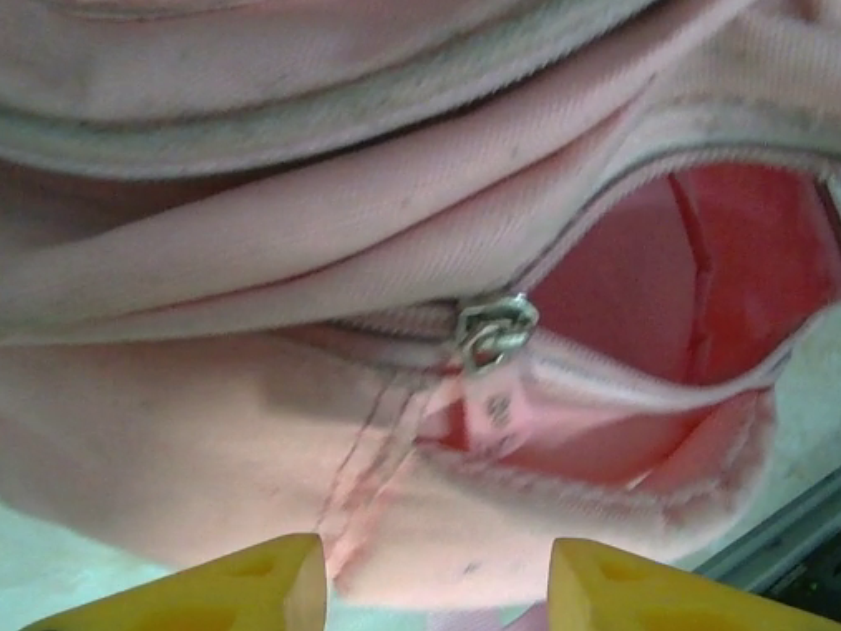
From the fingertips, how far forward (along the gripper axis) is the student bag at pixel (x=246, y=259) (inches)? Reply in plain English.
The axial distance from the jaws to the student bag at pixel (x=246, y=259) is 1.0 in.
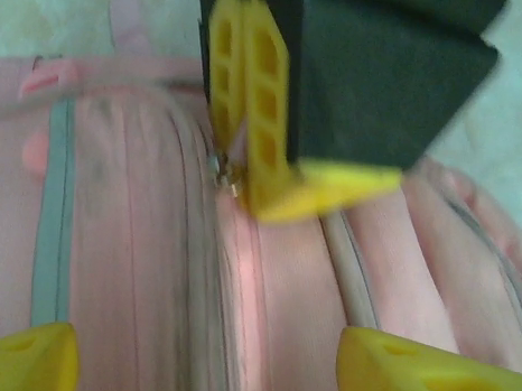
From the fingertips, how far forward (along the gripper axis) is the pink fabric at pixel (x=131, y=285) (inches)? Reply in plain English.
The axial distance from the jaws to the pink fabric at pixel (x=131, y=285) is 1.3 in.
